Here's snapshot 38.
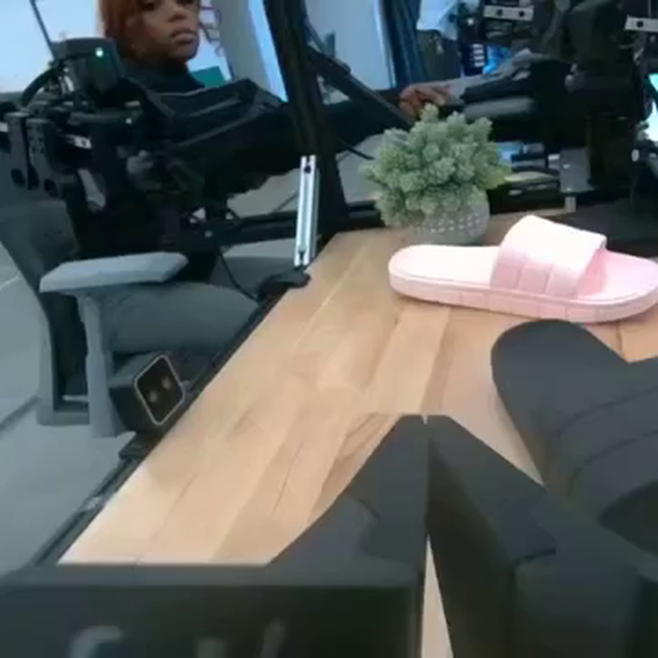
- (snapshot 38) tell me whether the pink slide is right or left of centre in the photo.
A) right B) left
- A) right
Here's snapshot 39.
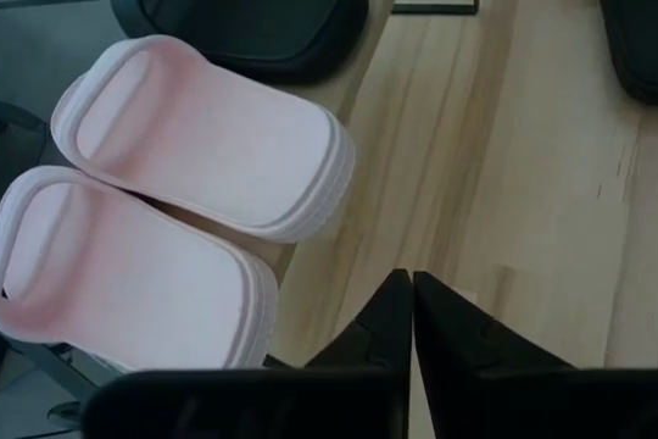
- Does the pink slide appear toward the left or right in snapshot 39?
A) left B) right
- A) left
